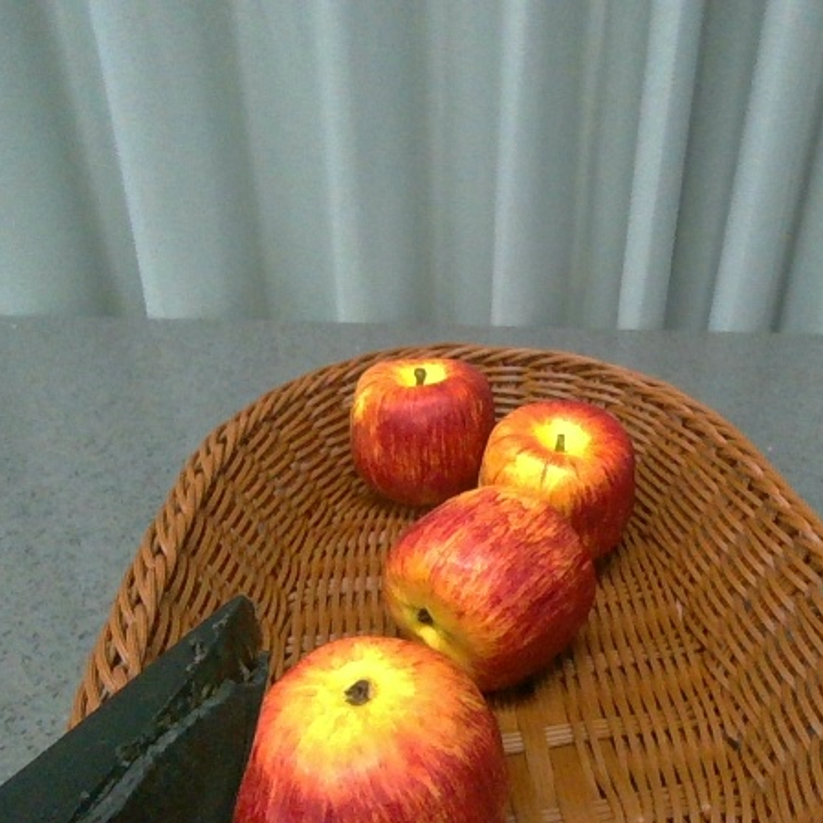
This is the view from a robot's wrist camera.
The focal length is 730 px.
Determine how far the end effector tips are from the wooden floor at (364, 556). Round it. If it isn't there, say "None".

None

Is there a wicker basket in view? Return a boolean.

True

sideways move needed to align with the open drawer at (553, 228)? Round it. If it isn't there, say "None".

None

